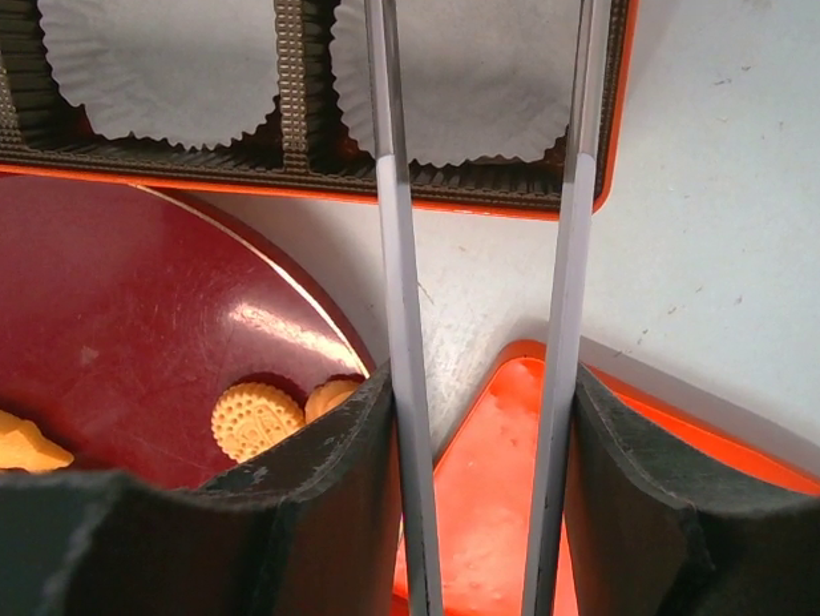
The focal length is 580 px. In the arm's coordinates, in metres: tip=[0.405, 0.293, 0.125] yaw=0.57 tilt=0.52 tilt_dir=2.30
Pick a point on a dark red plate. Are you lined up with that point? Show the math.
Dark red plate: pixel (130, 306)
Spot straight below the gripper: (508, 246)
Offset right in the picture ≈ -0.180 m
Offset up in the picture ≈ -0.033 m
Picture right, in the arm's axes = (cos(yaw), sin(yaw)) = (cos(0.57), sin(0.57)) = (0.842, 0.540)
Picture up, in the arm's axes = (-sin(yaw), cos(yaw)) = (-0.540, 0.842)
Move = offset right × picture right + offset up × picture up = -0.180 × (0.842, 0.540) + (-0.033) × (-0.540, 0.842) = (-0.134, -0.125) m
New position = tip + move = (0.405, 0.293) + (-0.134, -0.125) = (0.271, 0.168) m
Distance to move = √((-0.134)² + (-0.125)²) = 0.183 m
Lined up (within 0.02 m)? 0.183 ≥ 0.02, so no
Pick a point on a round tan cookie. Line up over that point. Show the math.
Round tan cookie: pixel (255, 418)
Spot straight below the gripper: (508, 246)
Offset right in the picture ≈ -0.122 m
Offset up in the picture ≈ -0.087 m
Picture right, in the arm's axes = (cos(yaw), sin(yaw)) = (cos(0.57), sin(0.57)) = (0.842, 0.540)
Picture up, in the arm's axes = (-sin(yaw), cos(yaw)) = (-0.540, 0.842)
Move = offset right × picture right + offset up × picture up = -0.122 × (0.842, 0.540) + (-0.087) × (-0.540, 0.842) = (-0.056, -0.139) m
New position = tip + move = (0.405, 0.293) + (-0.056, -0.139) = (0.349, 0.154) m
Distance to move = √((-0.056)² + (-0.139)²) = 0.150 m
Lined up before moving (within 0.02 m)? 0.150 ≥ 0.02, so no
